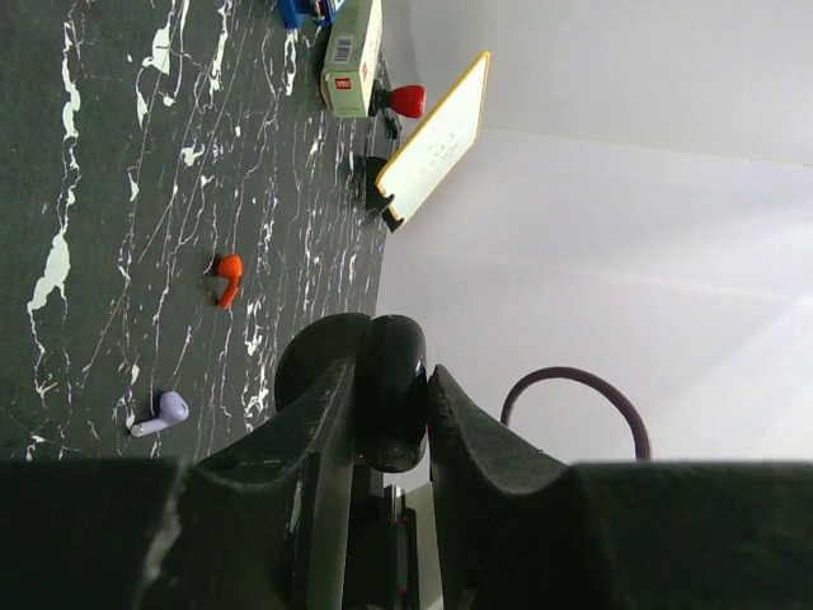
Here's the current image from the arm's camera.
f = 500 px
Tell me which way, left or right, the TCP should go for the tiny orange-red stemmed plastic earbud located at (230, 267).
left

